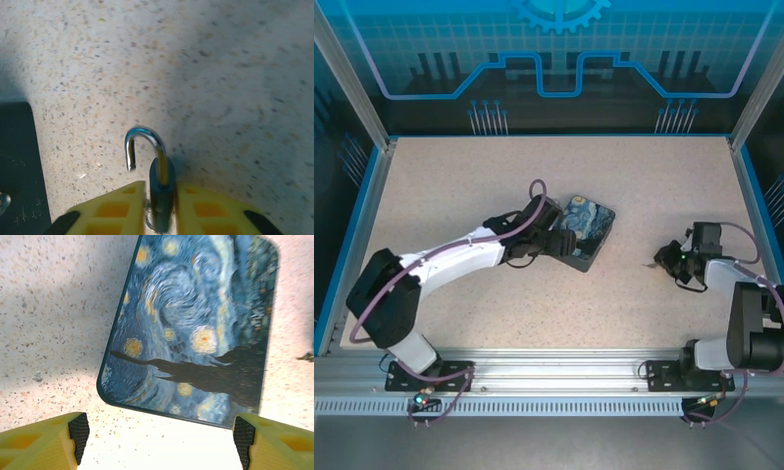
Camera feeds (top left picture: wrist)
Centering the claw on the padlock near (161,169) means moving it 0mm right and 17mm up.
